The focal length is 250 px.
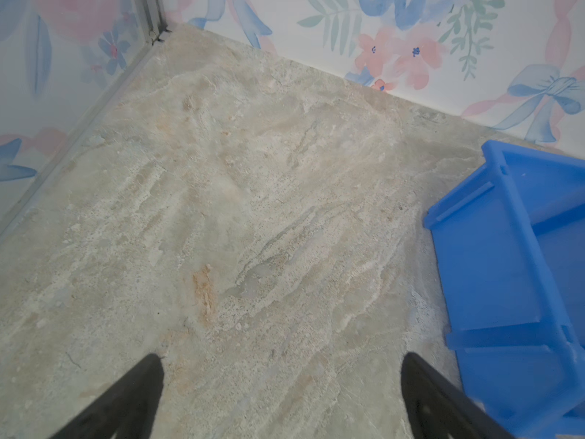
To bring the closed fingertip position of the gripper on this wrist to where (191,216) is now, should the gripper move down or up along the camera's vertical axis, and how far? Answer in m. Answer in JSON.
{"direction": "up", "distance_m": 0.056}

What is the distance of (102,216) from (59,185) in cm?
6.1

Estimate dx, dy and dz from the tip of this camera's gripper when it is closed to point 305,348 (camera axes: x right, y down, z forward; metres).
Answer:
(0.017, 0.067, 0.150)

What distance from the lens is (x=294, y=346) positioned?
9.48 inches

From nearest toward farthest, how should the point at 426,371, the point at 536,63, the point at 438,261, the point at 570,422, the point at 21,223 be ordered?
the point at 426,371, the point at 570,422, the point at 21,223, the point at 438,261, the point at 536,63

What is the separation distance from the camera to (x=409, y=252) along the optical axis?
315 mm

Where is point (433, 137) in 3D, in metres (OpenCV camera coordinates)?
(0.234, -0.128, 0.422)

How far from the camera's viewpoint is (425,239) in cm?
32.9

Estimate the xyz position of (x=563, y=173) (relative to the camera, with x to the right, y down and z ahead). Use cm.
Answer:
(28.8, -4.6, 27.4)

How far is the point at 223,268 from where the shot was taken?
259mm

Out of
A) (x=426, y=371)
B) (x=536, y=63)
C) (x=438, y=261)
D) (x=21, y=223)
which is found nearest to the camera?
(x=426, y=371)

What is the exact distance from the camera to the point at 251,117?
0.361m

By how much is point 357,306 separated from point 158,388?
0.731 ft

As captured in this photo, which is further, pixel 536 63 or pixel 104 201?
pixel 536 63

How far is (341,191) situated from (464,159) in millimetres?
237

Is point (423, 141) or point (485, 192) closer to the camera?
point (485, 192)

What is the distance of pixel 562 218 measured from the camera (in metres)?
0.307

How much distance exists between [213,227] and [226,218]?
1.8 centimetres

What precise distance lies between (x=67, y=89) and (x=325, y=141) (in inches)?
13.92

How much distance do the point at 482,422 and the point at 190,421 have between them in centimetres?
22.0

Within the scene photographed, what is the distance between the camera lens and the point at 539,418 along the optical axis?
0.595 ft

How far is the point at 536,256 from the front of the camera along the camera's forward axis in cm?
20.2

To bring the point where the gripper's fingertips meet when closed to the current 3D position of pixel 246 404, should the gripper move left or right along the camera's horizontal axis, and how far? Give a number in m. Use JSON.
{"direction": "left", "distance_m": 0.036}

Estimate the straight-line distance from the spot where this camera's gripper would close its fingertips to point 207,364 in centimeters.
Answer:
16.2

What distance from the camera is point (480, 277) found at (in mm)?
247

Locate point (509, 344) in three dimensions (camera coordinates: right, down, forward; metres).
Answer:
(0.176, 0.095, 0.205)

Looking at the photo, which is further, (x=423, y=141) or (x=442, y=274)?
(x=423, y=141)
